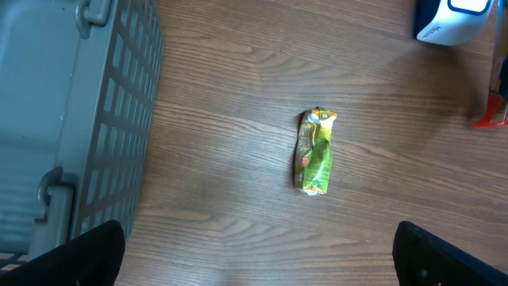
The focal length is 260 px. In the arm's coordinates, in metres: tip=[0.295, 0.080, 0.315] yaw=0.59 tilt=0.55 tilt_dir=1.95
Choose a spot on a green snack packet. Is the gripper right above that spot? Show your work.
Green snack packet: at (313, 154)
Where the gripper would land: (228, 181)
Offset right in the image ≈ 0.125 m
Offset up in the image ≈ 0.043 m
Image right, in the arm's axes = (cos(yaw), sin(yaw)) = (cos(0.59), sin(0.59)) = (0.831, 0.556)
Image up, in the arm's axes = (-sin(yaw), cos(yaw)) = (-0.556, 0.831)
Move = offset right · image right + offset up · image up = 0.125 · (0.831, 0.556) + 0.043 · (-0.556, 0.831) = (0.080, 0.105) m
Goal = tip + move = (0.295, 0.080) + (0.080, 0.105) = (0.375, 0.185) m
Length of the move = √(0.080² + 0.105²) = 0.132 m
Lined up (within 0.02 m)? 0.132 ≥ 0.02, so no
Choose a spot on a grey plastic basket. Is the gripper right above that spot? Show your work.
Grey plastic basket: at (82, 46)
Where the gripper would land: (228, 181)
Offset right in the image ≈ -0.108 m
Offset up in the image ≈ 0.103 m
Image right, in the arm's axes = (cos(yaw), sin(yaw)) = (cos(0.59), sin(0.59)) = (0.831, 0.556)
Image up, in the arm's axes = (-sin(yaw), cos(yaw)) = (-0.556, 0.831)
Move = offset right · image right + offset up · image up = -0.108 · (0.831, 0.556) + 0.103 · (-0.556, 0.831) = (-0.147, 0.026) m
Goal = tip + move = (0.295, 0.080) + (-0.147, 0.026) = (0.148, 0.106) m
Length of the move = √((-0.147)² + 0.026²) = 0.149 m
Lined up (within 0.02 m)? 0.149 ≥ 0.02, so no
